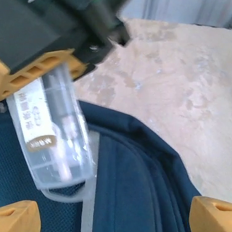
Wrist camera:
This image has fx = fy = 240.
fingertips to the box at <54, 134> along approach axis: 6 centimetres.
claw tip to the blue cloth at <131, 184> distance: 10 centimetres.
the box at <54, 134> L/R: Left.
